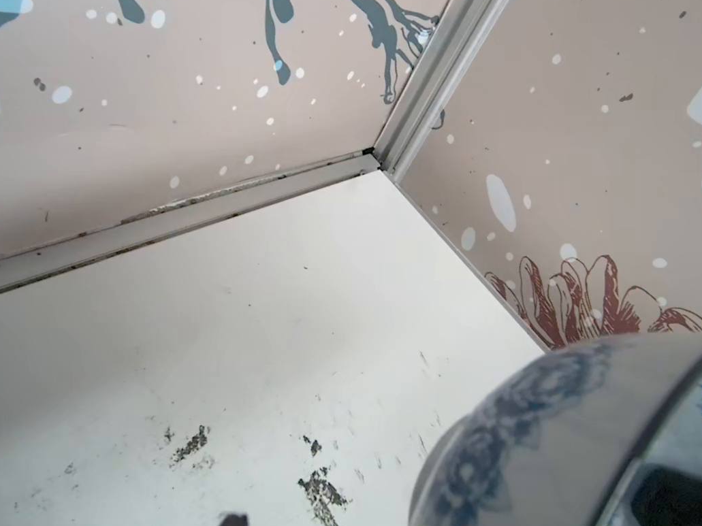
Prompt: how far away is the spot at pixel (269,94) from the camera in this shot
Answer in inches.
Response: It's about 16.0 inches away.

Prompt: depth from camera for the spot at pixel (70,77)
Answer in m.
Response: Its depth is about 0.282 metres.

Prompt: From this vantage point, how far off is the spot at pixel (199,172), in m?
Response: Somewhere near 0.413 metres.

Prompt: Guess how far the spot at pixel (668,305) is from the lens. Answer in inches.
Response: Estimated at 17.7 inches.

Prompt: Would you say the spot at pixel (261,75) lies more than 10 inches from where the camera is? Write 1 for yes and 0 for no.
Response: 1

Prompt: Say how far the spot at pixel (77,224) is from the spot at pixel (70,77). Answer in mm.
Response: Around 112 millimetres.

